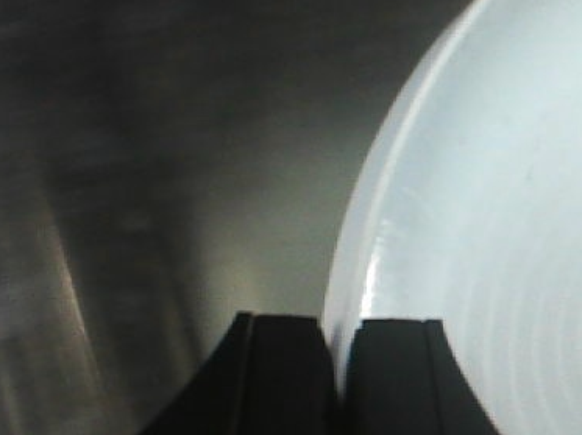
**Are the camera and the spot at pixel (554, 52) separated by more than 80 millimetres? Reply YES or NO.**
YES.

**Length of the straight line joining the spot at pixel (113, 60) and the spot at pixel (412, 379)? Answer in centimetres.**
About 16.8 centimetres.

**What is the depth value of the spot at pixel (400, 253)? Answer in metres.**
About 0.138 metres.

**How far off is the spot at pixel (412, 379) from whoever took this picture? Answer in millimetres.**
About 98 millimetres.

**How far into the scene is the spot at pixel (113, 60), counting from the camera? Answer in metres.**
About 0.235 metres.

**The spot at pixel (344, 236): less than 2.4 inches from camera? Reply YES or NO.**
NO.

